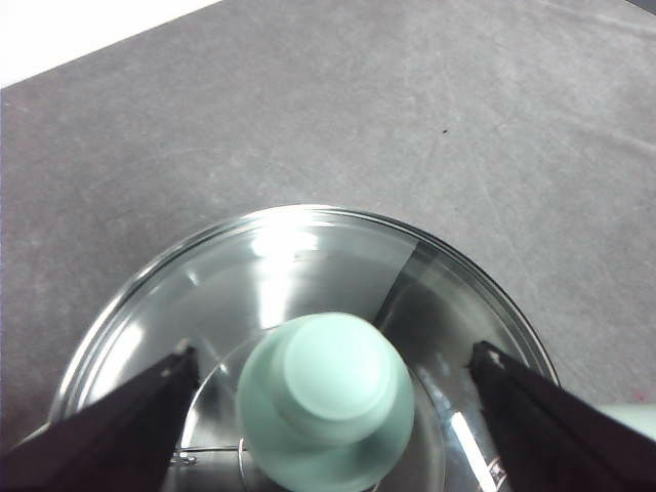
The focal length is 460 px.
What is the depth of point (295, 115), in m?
0.422
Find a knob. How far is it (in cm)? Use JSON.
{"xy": [326, 396], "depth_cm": 10.8}
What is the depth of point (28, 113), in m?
0.393
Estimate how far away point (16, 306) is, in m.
0.302
